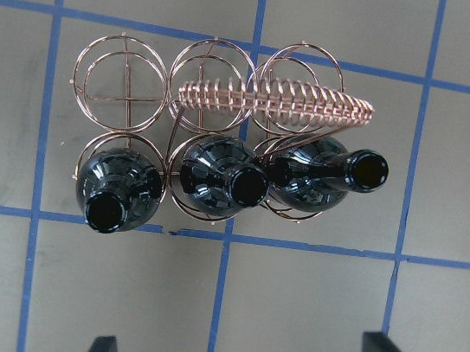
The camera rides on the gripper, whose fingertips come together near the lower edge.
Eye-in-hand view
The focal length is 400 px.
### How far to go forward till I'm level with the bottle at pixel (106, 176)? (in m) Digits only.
0.158

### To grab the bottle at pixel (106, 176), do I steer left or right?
left

